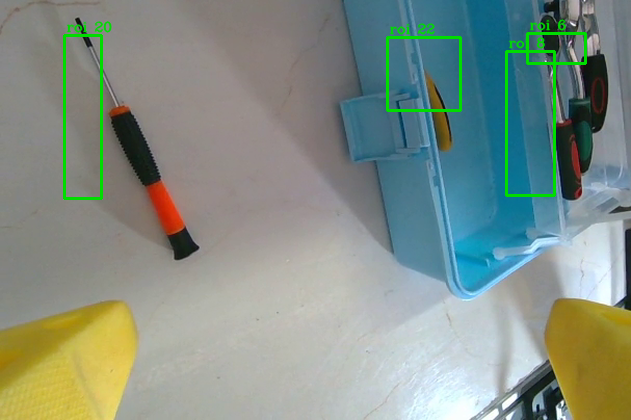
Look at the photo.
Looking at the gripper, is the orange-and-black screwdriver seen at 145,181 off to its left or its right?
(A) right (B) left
(B)
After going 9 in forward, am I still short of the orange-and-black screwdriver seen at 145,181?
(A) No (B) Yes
(A)
